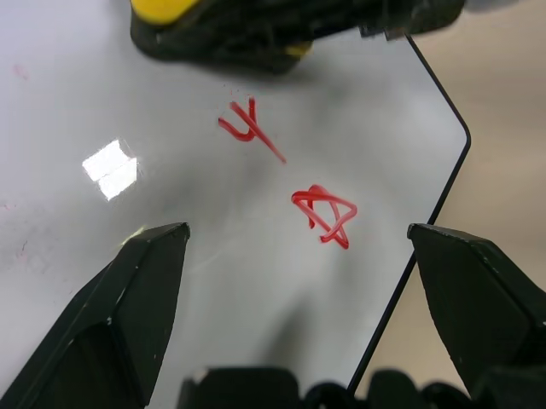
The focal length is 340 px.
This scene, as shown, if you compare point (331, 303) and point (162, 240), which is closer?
point (162, 240)

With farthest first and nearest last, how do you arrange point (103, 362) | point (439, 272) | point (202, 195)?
point (202, 195) > point (439, 272) > point (103, 362)

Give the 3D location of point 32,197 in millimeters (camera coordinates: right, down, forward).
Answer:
(-74, -3, 103)

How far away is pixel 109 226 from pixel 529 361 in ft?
0.381

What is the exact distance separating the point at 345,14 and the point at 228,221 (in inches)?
3.36

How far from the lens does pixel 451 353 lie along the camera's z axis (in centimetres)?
8.4

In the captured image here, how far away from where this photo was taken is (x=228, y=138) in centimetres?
14.0

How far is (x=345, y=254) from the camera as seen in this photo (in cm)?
15.6

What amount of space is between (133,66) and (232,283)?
95mm

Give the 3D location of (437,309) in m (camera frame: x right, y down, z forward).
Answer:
(0.045, 0.029, 0.092)

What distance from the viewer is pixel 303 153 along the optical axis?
159mm

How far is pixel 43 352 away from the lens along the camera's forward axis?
0.186 ft

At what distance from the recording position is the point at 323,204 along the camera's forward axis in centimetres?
15.8

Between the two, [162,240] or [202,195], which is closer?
[162,240]

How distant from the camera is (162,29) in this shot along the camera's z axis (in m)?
0.119

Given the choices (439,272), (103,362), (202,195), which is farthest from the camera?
(202,195)

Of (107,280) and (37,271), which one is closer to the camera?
(107,280)

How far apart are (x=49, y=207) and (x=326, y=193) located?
0.364ft

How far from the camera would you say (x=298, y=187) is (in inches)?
6.03

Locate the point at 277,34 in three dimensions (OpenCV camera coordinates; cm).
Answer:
(0.2, -6.1, 11.8)

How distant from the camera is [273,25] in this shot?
11.4 cm

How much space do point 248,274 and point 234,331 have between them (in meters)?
0.022

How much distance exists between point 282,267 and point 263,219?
2.1 cm
